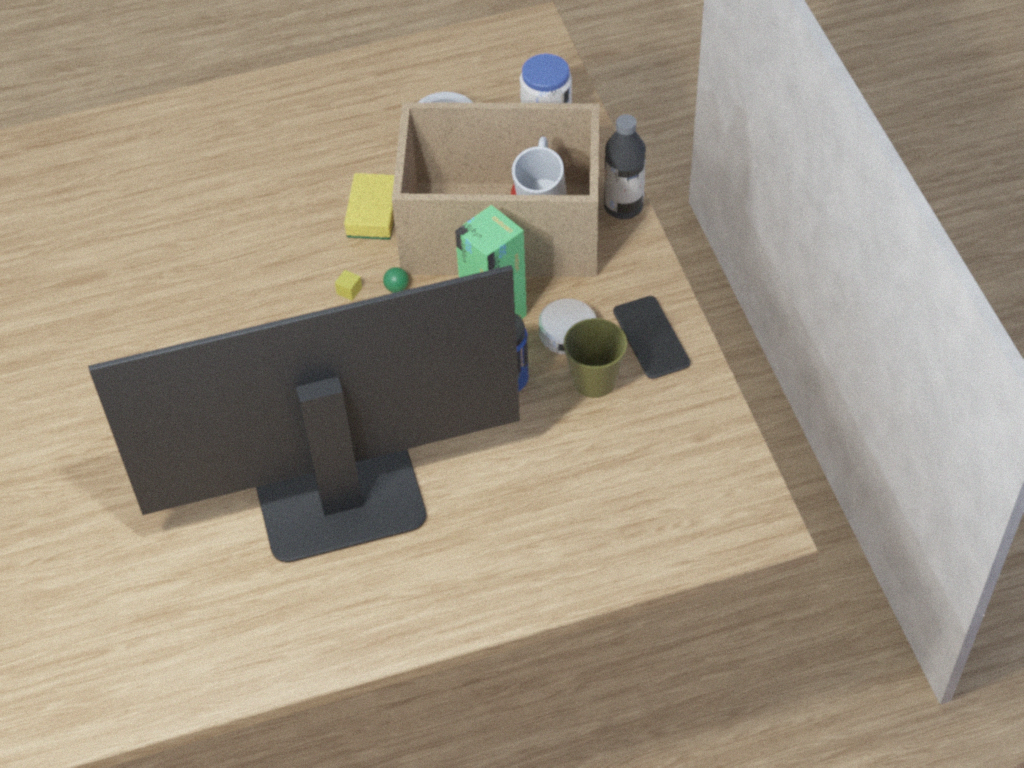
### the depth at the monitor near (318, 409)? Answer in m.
2.24

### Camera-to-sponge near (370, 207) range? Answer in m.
2.74

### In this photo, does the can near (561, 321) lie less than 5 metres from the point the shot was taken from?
Yes.

